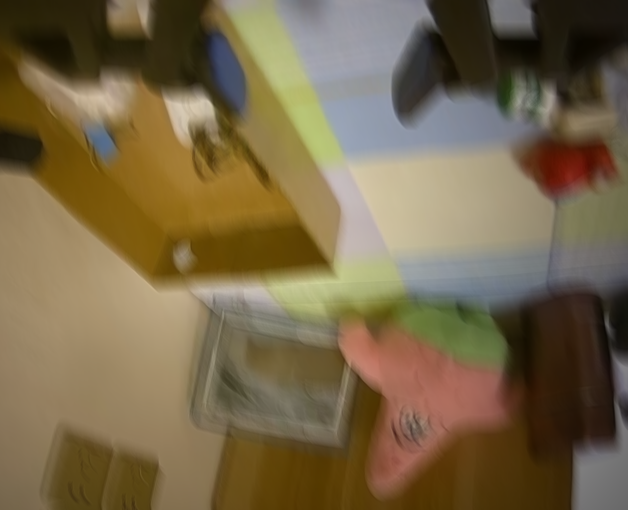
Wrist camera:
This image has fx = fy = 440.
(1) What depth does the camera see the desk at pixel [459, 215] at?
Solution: About 0.384 m from the camera.
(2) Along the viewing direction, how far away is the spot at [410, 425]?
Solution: Approximately 0.490 m.
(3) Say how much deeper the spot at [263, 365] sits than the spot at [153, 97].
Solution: 0.270 m, approximately.
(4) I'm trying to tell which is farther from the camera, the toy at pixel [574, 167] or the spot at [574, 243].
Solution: That's the spot at [574, 243].
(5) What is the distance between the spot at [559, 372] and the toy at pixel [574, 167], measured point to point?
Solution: I get 0.265 m.
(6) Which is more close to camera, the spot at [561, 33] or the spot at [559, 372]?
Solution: The spot at [561, 33] is nearer.
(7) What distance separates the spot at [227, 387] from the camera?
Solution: Roughly 0.572 m.
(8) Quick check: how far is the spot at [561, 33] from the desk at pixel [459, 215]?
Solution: Best guess: 0.330 m.
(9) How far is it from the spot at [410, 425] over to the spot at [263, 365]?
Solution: Close to 0.212 m.
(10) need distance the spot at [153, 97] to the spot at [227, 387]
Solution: Approximately 0.397 m.
